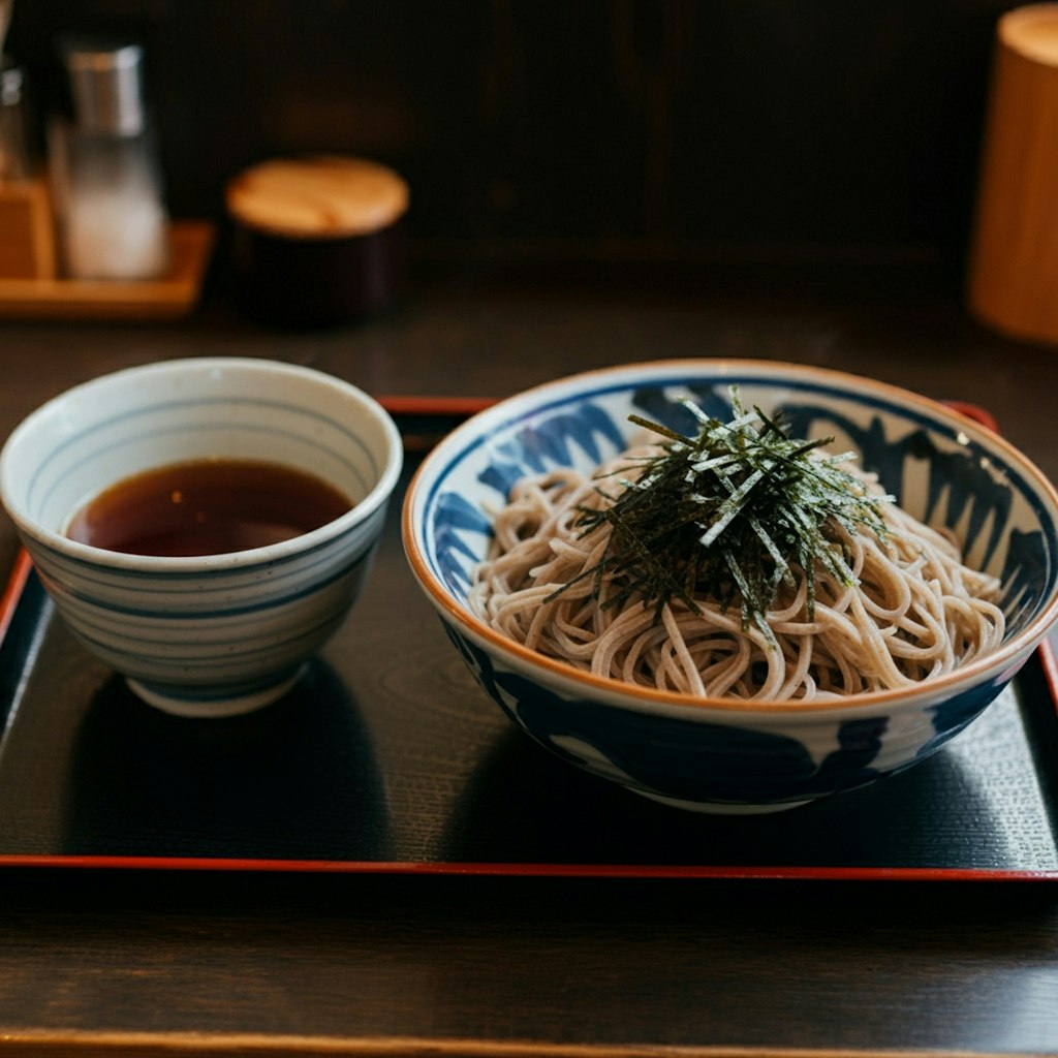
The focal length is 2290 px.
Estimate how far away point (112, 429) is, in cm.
77.9
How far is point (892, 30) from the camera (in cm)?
97.1
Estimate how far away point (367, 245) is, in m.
0.95
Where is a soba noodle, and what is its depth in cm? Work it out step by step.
Pixel: (715, 640)
Edges: (474, 580), (1003, 630)
Size in pixels = √((1003 - 474)² + (630 - 580)²) = 531 px
Real size ≈ 16.6 cm
Depth = focal length × real size / size in pixels = 2290 × 16.6 / 531 = 71.6 cm
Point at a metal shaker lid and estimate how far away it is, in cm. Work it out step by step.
Pixel: (104, 86)
Edges: (88, 38), (124, 134)
Size in pixels = √((124 - 88)² + (134 - 38)²) = 103 px
Real size ≈ 4.2 cm
Depth = focal length × real size / size in pixels = 2290 × 4.2 / 103 = 93.4 cm
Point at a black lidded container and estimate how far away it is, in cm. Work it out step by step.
Pixel: (316, 238)
Edges: (234, 259), (403, 217)
Size in pixels = √((403 - 234)² + (259 - 217)²) = 174 px
Real size ≈ 7.3 cm
Depth = focal length × real size / size in pixels = 2290 × 7.3 / 174 = 96.1 cm
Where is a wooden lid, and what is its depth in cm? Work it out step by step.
Pixel: (316, 195)
Edges: (225, 198), (407, 195)
Size in pixels = √((407 - 225)² + (198 - 195)²) = 182 px
Real size ≈ 7.6 cm
Depth = focal length × real size / size in pixels = 2290 × 7.6 / 182 = 95.6 cm
